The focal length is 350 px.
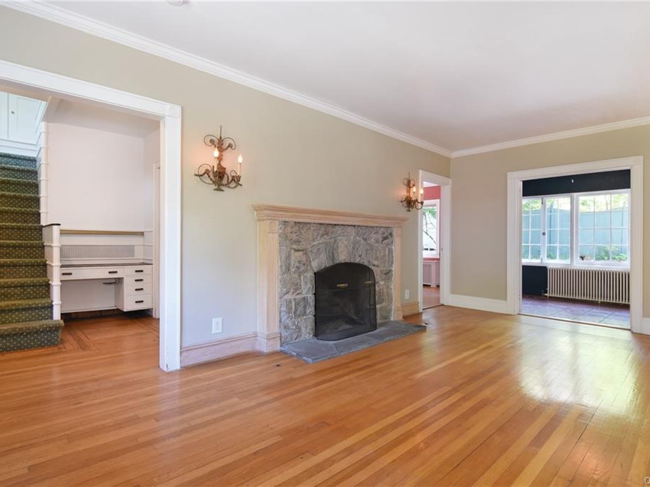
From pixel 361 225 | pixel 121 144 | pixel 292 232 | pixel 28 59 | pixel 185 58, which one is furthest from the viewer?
pixel 121 144

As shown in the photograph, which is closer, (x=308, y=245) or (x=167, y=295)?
(x=167, y=295)

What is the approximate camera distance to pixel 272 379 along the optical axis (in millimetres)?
2694

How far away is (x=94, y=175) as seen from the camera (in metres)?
5.08

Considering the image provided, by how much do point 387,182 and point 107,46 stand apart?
333 cm

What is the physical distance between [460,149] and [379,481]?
529 centimetres

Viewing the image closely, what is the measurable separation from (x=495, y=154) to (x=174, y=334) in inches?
201

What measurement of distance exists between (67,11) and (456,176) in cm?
528

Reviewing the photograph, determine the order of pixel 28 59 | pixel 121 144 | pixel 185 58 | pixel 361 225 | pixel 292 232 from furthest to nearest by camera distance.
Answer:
pixel 121 144
pixel 361 225
pixel 292 232
pixel 185 58
pixel 28 59

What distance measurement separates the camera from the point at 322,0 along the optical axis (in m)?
2.21

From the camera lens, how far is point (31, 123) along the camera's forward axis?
534 cm

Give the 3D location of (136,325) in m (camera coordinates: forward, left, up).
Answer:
(4.59, 2.42, -1.06)

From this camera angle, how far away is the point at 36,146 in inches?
194

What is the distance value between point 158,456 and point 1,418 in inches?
45.4

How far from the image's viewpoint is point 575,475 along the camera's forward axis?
1568 mm

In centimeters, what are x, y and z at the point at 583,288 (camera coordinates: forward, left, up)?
(637, -481, -83)

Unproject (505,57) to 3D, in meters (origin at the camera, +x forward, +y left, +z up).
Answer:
(2.80, -1.47, 1.51)

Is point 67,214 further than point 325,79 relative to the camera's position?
Yes

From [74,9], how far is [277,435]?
2998 mm

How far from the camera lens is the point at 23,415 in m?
2.14

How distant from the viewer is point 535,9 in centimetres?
223

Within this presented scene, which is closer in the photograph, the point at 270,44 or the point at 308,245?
the point at 270,44

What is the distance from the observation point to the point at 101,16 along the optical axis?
245 cm
